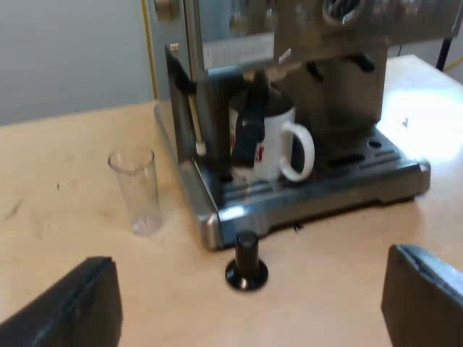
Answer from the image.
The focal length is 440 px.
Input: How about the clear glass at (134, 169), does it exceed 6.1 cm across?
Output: no
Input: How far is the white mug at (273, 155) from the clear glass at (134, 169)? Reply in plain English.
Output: The distance separating the white mug at (273, 155) and the clear glass at (134, 169) is roughly 17.0 cm.
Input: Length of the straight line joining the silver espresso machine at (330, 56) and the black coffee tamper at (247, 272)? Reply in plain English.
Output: A straight line from the silver espresso machine at (330, 56) to the black coffee tamper at (247, 272) would be 24.6 cm long.
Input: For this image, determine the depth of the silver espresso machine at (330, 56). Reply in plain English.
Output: The camera's distance to the silver espresso machine at (330, 56) comes out to 44.6 cm.
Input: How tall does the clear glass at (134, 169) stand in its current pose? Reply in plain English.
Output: The clear glass at (134, 169) rises 11.3 cm from the work surface.
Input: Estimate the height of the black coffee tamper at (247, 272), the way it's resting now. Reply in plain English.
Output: As it sits, the black coffee tamper at (247, 272) is 7.0 cm tall.
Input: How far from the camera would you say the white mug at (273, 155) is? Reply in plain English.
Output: The camera is separated from the white mug at (273, 155) by 53.3 cm.
